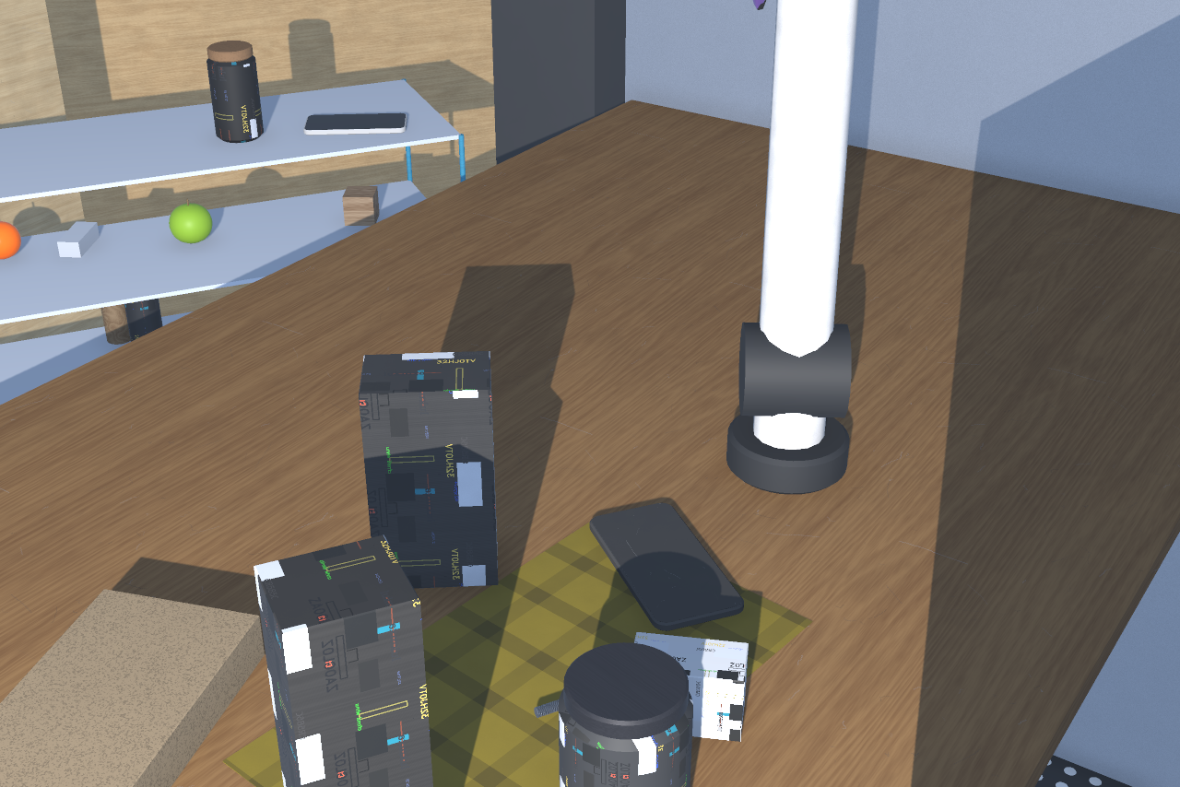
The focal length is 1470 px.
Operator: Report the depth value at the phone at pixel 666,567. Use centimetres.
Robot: It's roughly 119.3 cm from the lens.
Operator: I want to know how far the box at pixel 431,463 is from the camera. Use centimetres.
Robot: Depth: 112.4 cm.
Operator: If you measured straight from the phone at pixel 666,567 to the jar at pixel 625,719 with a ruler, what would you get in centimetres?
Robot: Roughly 30.3 cm in a straight line.
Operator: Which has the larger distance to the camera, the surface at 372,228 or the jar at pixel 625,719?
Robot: The surface at 372,228 lies farther out.
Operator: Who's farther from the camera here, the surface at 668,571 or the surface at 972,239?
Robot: The more distant is the surface at 972,239.
